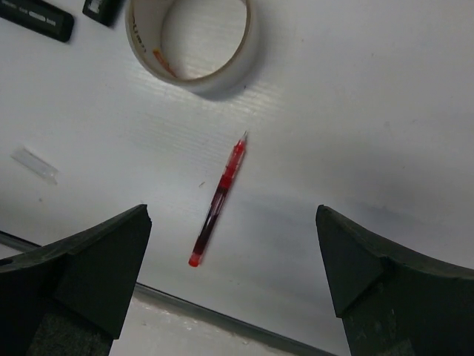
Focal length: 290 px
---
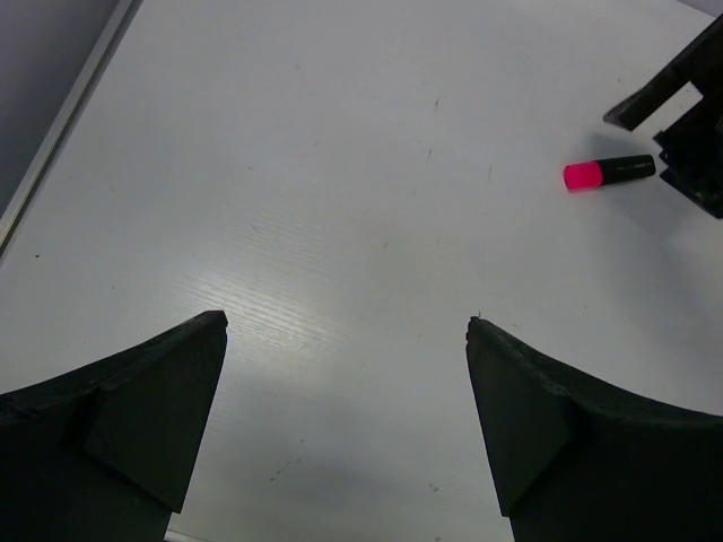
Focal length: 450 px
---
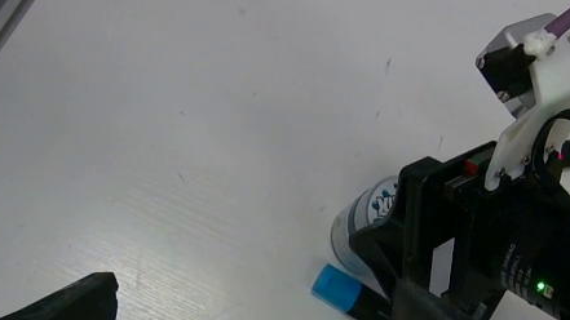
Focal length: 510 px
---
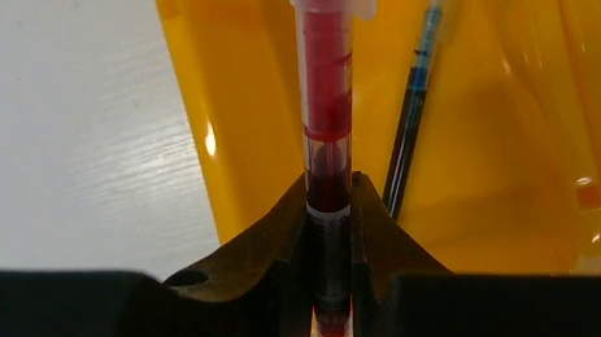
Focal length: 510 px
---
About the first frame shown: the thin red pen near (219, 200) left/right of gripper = Left
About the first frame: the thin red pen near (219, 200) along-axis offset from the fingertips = 0.057 m
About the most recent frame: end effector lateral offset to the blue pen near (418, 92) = Right 0.033 m
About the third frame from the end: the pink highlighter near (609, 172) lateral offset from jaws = Right 0.253 m
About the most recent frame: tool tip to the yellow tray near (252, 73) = 0.072 m
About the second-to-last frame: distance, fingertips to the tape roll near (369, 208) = 0.224 m
